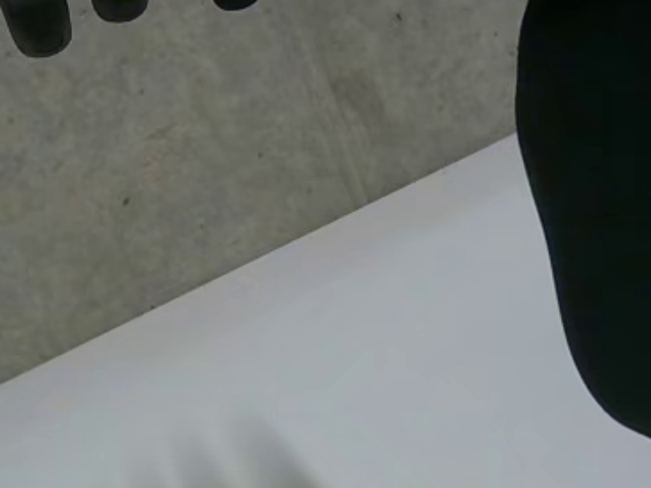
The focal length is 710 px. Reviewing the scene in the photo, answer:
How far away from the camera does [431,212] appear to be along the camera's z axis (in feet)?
1.974

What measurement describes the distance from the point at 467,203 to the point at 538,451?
33.8cm

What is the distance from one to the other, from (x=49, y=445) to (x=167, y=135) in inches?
11.84

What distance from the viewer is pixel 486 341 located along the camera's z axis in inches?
14.03

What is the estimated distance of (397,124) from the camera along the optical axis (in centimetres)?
70.5

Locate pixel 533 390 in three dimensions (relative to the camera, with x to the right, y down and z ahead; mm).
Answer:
(87, 62, 303)

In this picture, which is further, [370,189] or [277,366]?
[370,189]

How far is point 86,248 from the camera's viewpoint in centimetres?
61.3

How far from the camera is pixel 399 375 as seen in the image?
358mm

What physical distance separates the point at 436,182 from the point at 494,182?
0.082 m

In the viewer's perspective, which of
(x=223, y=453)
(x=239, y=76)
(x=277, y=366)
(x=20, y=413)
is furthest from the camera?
(x=239, y=76)

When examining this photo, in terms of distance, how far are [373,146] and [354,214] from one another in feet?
0.229

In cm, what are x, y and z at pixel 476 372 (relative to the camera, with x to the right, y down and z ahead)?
(6.9, 6.0, 33.3)

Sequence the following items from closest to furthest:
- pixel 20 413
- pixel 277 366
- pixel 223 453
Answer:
pixel 223 453
pixel 277 366
pixel 20 413

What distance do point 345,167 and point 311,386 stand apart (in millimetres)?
344

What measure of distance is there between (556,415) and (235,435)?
0.162 metres

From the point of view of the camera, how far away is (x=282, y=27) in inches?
25.70

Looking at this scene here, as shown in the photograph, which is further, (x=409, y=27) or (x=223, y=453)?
(x=409, y=27)

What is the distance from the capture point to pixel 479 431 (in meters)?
0.290

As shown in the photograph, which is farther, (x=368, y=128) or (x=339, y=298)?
(x=368, y=128)

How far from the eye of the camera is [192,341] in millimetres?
522

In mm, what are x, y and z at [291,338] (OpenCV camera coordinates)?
(-23, 62, 457)

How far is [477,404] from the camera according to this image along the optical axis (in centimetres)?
30.8
